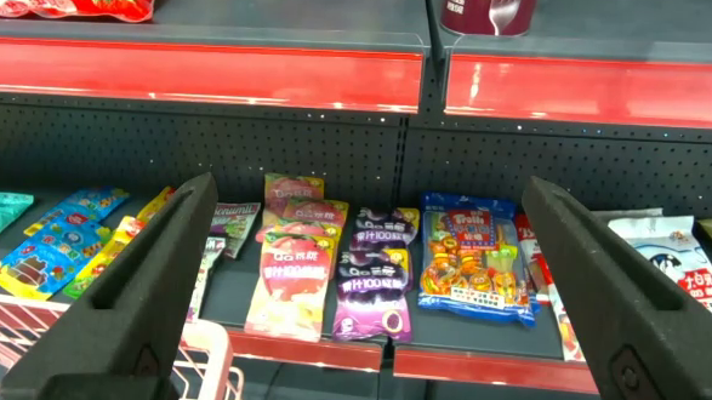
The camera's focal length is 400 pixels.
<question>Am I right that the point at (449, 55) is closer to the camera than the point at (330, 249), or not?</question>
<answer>Yes</answer>
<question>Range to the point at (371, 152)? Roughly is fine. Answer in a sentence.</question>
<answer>In camera coordinates, the point at (371, 152) has a depth of 687mm.</answer>
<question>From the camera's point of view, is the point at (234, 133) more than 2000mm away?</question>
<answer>No</answer>
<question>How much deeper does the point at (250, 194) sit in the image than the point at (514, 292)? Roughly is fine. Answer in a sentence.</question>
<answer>The front-to-back separation from the point at (514, 292) back to the point at (250, 194) is 200mm.</answer>
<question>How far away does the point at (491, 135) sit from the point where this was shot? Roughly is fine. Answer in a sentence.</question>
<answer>The camera is separated from the point at (491, 135) by 646mm.</answer>
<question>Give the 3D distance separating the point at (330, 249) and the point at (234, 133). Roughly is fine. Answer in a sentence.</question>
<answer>A string stretched from the point at (330, 249) to the point at (234, 133) would measure 269mm.</answer>
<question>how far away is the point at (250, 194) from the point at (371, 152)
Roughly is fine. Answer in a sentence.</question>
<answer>Measured in 3D, the distance from the point at (371, 152) to the point at (250, 194) is 263mm.</answer>
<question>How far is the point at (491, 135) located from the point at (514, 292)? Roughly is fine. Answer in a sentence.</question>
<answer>The point at (491, 135) and the point at (514, 292) are 250mm apart.</answer>
